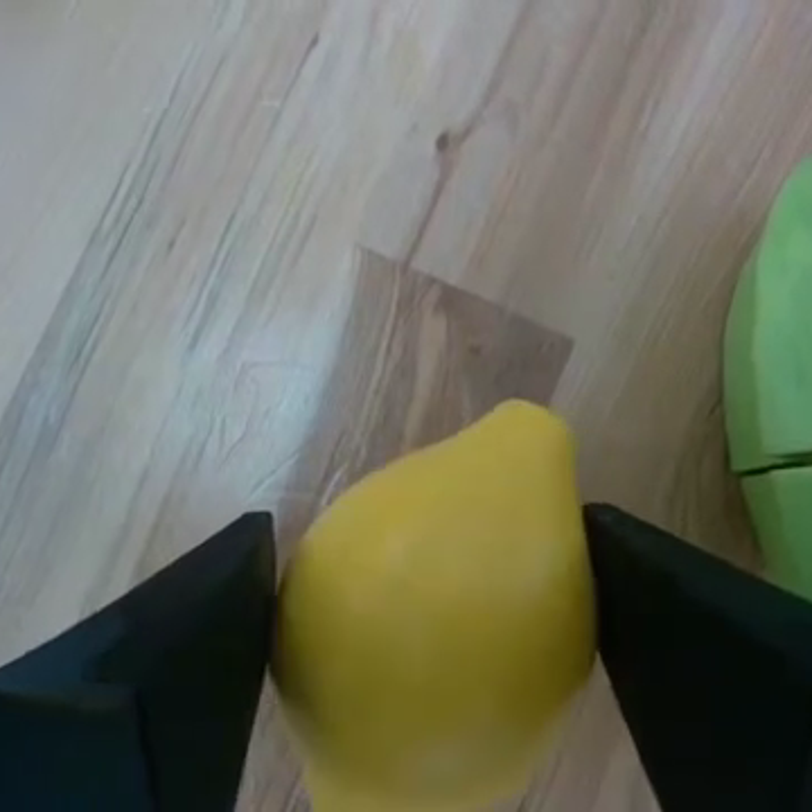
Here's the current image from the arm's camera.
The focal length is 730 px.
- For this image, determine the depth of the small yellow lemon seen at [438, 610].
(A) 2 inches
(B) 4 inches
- B
